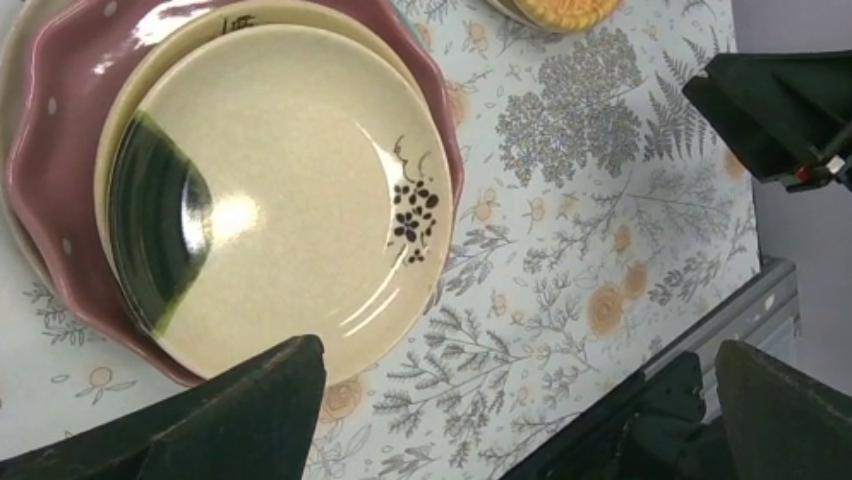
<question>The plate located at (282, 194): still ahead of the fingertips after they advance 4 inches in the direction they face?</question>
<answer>yes</answer>
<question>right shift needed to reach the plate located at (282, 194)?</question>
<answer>no</answer>
